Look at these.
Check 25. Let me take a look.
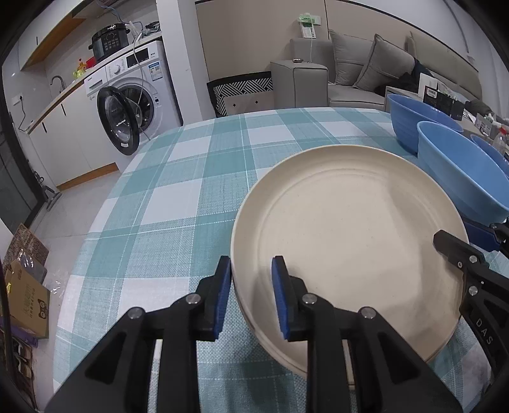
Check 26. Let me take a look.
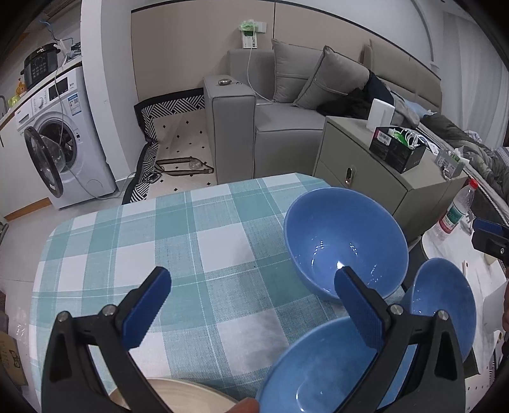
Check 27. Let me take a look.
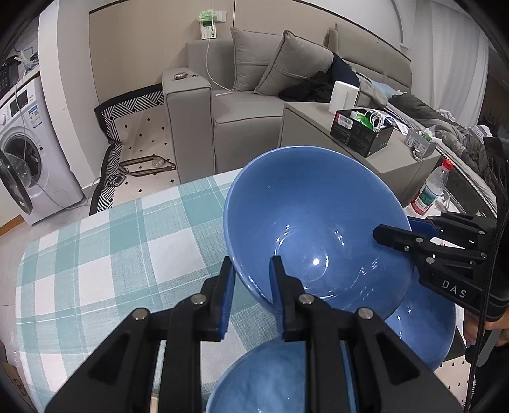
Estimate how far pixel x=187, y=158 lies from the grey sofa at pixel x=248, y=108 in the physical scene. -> roughly 0.395 metres
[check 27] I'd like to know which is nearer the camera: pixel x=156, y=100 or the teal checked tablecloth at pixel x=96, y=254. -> the teal checked tablecloth at pixel x=96, y=254
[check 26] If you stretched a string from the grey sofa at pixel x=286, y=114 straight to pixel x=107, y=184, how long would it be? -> roughly 1.150 metres
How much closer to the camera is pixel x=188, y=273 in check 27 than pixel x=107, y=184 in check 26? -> 0.704 metres
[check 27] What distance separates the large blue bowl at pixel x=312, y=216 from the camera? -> roughly 0.204 metres
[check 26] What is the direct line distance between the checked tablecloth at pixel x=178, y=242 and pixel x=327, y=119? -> roughly 0.654 metres
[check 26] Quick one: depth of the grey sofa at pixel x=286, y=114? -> roughly 0.984 metres
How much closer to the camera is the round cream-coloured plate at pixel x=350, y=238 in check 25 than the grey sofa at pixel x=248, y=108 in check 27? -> 0.744 metres
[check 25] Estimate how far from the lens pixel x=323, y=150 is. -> roughly 0.175 metres
